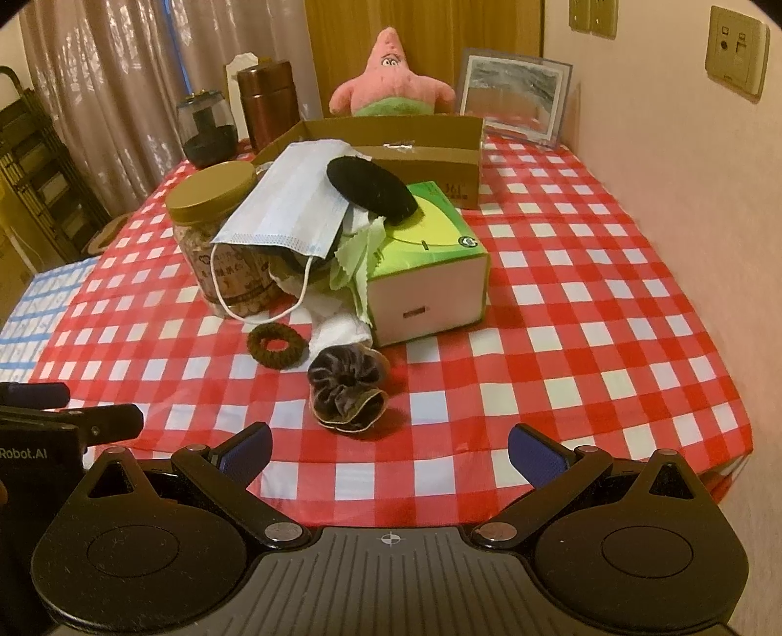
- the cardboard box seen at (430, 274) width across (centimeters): 8
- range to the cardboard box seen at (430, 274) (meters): 0.26
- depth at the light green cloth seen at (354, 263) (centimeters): 25
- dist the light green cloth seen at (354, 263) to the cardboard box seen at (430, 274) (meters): 0.05
